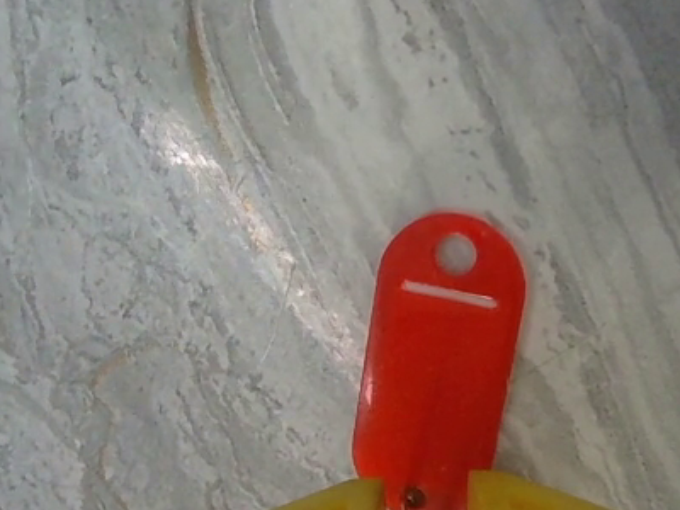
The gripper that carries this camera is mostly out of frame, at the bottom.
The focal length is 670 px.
How should I move — left/right, up/down — so the gripper aims at the red key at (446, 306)? Report lengths in centimetres. Roughly is fine. Answer in JSON. Use signs: + is right and up.
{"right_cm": 0, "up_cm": 2}
what is distance of the red key to the camera
Report lengths in centimetres. Roughly is fine. Answer in JSON.
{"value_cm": 10}
